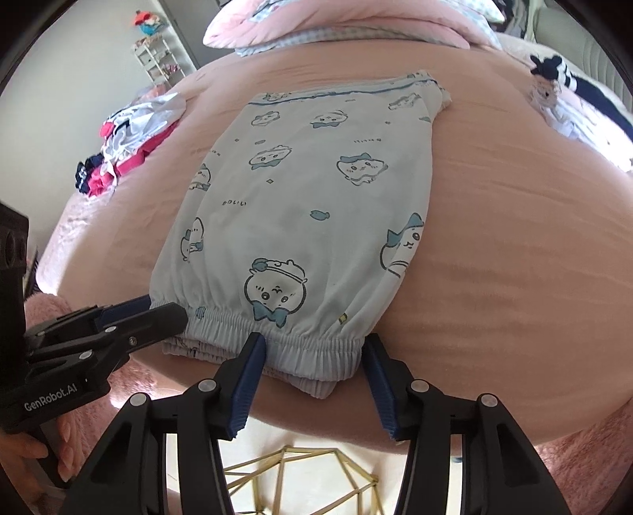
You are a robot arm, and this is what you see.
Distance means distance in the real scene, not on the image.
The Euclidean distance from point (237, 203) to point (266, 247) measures 5 centimeters.
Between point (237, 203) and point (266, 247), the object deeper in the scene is point (237, 203).
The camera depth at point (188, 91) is 59 centimeters.
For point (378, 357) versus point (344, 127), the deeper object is point (344, 127).
